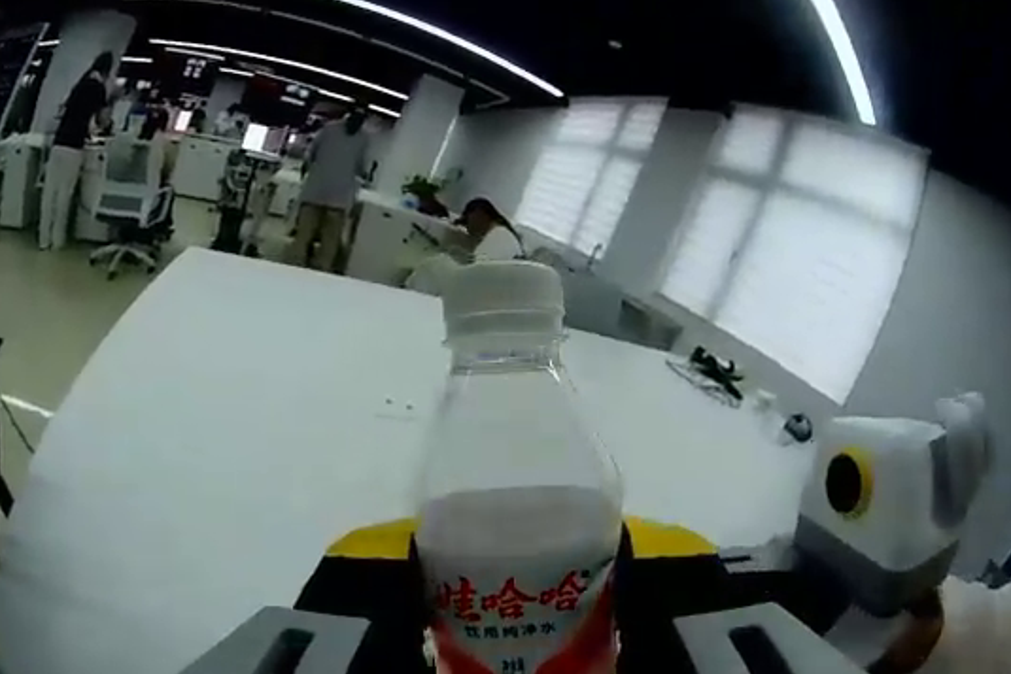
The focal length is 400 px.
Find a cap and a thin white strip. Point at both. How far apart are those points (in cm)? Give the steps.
Cap: at (494, 297), depth ~ 9.3 cm
Thin white strip: at (494, 57), depth ~ 360.8 cm
Gap in the image plane ~ 323.7 cm
Depth gap = 360.8 - 9.3 = 351.5 cm
Distance = sqrt(gap in the image plane**2 + depth gap**2) = sqrt(323.7**2 + 351.5**2) = 477.8 cm
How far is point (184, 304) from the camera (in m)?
0.53
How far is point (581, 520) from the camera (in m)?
0.08
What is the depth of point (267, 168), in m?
2.78
